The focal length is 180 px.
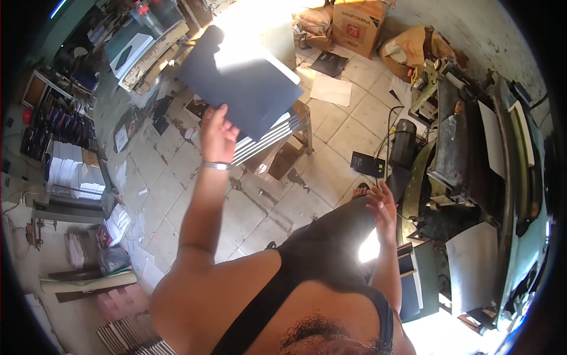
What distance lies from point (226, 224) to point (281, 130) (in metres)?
0.843

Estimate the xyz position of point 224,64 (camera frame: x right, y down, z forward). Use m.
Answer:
(-0.106, -0.221, 0.297)

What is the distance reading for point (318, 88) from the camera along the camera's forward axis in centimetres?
114.2

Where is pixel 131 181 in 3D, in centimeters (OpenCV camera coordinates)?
(-125.9, 2.7, 119.2)

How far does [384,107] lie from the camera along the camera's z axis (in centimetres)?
106.1

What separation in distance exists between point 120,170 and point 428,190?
2.264 meters

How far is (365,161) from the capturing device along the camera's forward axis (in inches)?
41.87

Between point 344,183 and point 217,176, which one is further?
point 344,183

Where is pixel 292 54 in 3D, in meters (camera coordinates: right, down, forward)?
(0.096, -0.832, 1.036)

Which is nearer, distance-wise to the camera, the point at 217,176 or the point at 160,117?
the point at 217,176

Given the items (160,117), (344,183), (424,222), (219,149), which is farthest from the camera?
(160,117)

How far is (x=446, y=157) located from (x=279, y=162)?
0.728 m

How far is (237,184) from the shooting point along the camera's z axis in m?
1.157

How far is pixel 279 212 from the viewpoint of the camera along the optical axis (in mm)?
1077

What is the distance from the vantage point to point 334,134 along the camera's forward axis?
1.106 metres

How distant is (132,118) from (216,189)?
65.00 inches

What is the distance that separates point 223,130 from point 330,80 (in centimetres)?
107.3

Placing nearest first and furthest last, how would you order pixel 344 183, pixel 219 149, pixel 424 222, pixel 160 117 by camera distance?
1. pixel 219 149
2. pixel 424 222
3. pixel 344 183
4. pixel 160 117

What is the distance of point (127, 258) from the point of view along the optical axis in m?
1.020

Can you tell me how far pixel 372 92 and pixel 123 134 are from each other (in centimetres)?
215.2

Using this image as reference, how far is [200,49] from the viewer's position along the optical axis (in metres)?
0.275

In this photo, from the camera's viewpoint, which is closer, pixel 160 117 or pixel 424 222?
pixel 424 222

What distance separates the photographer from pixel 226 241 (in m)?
1.106
